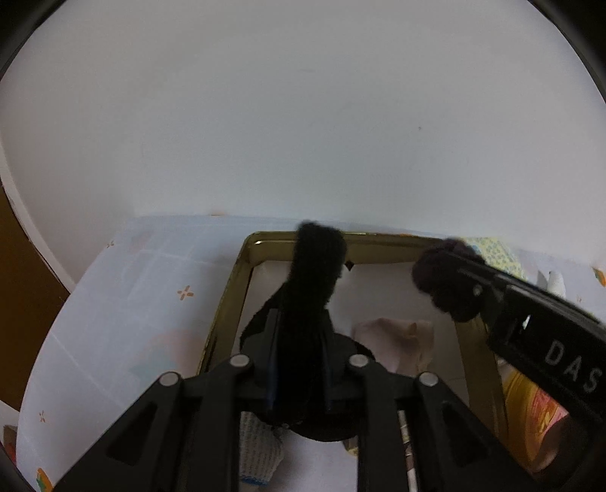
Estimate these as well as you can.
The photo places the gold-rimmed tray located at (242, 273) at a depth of 19.2 cm.
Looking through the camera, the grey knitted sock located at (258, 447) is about 9.1 cm away.
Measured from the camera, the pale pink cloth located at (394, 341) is 14.5 cm away.
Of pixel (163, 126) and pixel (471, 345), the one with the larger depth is pixel (163, 126).
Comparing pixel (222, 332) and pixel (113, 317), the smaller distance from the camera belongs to pixel (222, 332).
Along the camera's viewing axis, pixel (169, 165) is 26.3 cm out.
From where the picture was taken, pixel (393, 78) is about 15.2 cm away.
